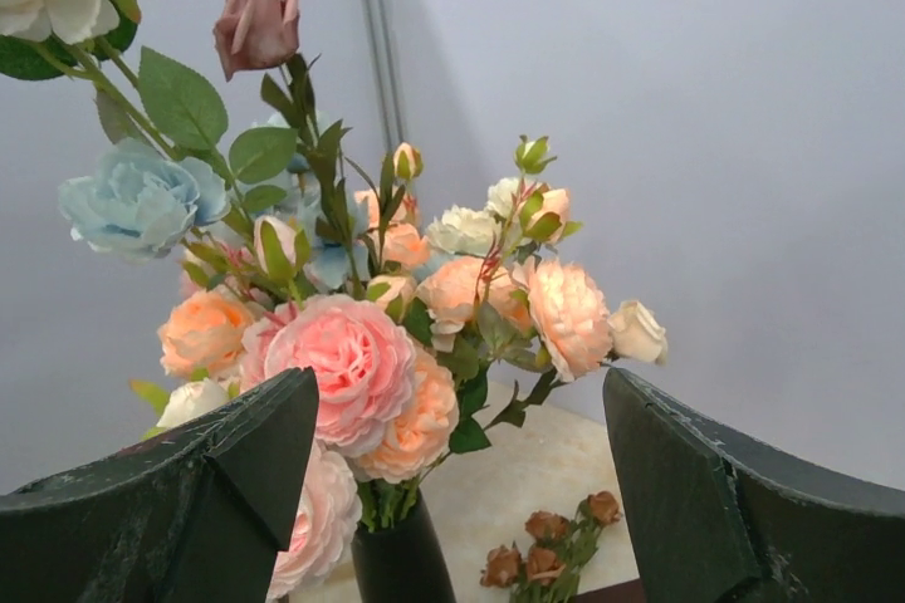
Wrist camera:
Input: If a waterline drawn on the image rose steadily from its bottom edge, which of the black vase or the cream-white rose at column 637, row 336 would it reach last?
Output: The cream-white rose
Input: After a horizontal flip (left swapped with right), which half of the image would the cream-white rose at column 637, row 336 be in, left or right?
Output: Left
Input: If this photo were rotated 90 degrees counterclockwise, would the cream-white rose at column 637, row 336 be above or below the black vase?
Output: Above
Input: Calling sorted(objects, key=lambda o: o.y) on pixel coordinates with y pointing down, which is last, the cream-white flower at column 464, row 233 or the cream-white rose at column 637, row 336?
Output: The cream-white rose
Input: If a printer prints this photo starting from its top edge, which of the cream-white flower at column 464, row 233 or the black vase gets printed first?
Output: The cream-white flower
